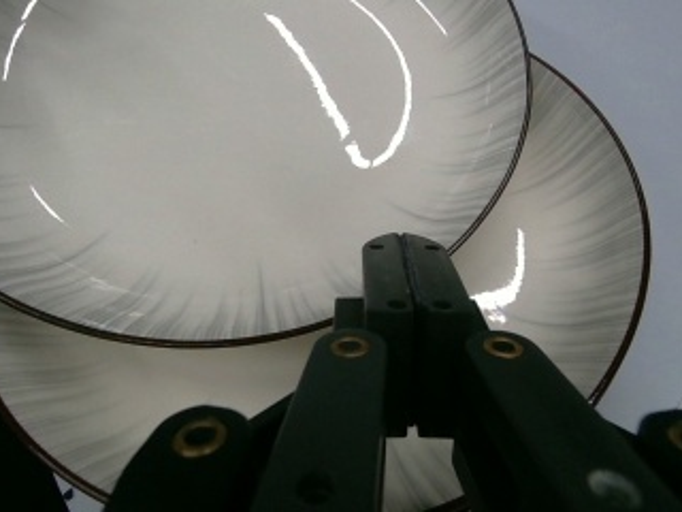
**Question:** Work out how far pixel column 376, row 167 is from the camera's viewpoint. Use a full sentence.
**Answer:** Seen from the camera, pixel column 376, row 167 lies at a depth of 17.1 centimeters.

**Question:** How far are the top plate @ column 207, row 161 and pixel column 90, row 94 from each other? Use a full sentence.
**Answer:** The top plate @ column 207, row 161 and pixel column 90, row 94 are 5.1 centimeters apart.

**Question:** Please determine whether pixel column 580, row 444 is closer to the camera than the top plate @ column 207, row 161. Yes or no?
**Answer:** Yes.

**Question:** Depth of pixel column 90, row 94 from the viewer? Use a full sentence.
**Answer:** The camera is separated from pixel column 90, row 94 by 17.7 centimeters.

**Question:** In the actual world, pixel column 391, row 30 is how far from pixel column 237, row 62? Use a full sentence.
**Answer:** Measured point to point, pixel column 391, row 30 and pixel column 237, row 62 are 6.3 centimeters apart.

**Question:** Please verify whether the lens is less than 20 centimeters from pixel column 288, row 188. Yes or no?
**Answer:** Yes.

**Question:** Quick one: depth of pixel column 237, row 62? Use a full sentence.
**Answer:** The camera is separated from pixel column 237, row 62 by 18.8 centimeters.

